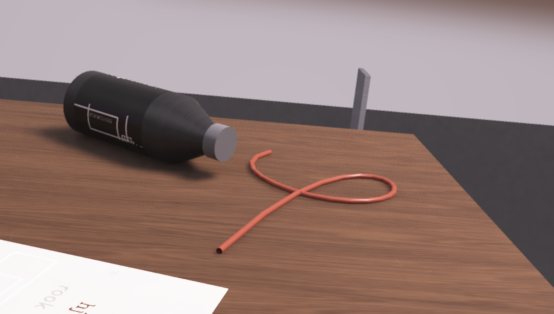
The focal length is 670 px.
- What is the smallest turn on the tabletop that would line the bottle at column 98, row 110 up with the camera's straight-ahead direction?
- 57 degrees
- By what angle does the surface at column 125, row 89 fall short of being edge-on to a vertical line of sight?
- 61 degrees
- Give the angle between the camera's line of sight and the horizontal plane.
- 17 degrees
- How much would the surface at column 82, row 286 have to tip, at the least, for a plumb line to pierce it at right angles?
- 0 degrees
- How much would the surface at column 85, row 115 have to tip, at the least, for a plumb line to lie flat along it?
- 4 degrees
